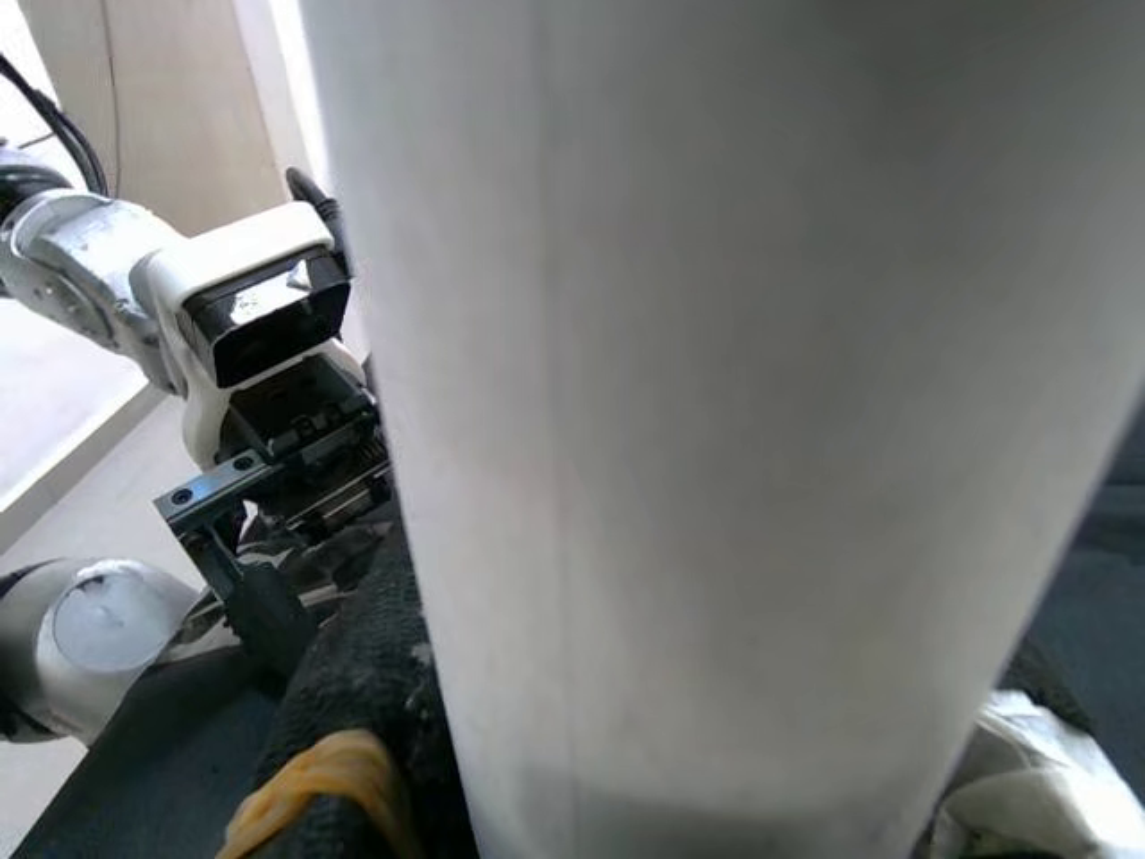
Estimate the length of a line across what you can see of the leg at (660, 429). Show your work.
Physical size ≈ 5.4 cm
Edge pixels: (387, 429), (1126, 429)
Apparent size = 1126 - 387 = 739 px
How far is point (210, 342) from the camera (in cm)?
17.9
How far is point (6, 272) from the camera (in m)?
0.294
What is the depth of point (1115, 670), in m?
0.213
